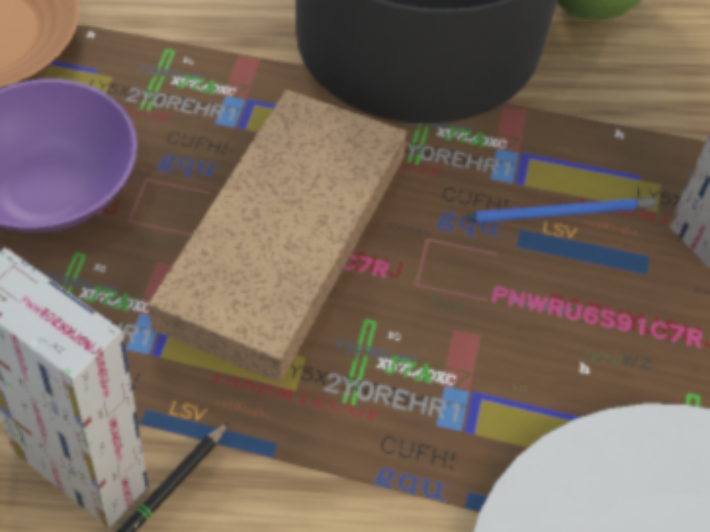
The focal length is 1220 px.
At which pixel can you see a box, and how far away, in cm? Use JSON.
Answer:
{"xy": [57, 384], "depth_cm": 60.2}

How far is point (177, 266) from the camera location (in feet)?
2.65

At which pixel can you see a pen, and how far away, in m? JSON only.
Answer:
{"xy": [562, 210], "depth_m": 0.886}

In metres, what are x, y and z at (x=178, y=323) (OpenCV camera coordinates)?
(-0.115, 0.038, 0.791)

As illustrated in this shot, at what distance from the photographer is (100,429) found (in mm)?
642

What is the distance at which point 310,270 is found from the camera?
81.3 cm

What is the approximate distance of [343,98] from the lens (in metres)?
0.94

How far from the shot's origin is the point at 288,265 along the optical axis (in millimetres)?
814

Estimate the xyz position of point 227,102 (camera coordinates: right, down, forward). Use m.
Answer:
(-0.098, -0.126, 0.937)

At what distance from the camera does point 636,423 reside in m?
0.78

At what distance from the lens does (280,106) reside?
896 mm

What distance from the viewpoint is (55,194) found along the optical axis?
0.87 metres

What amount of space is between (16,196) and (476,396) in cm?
35.5
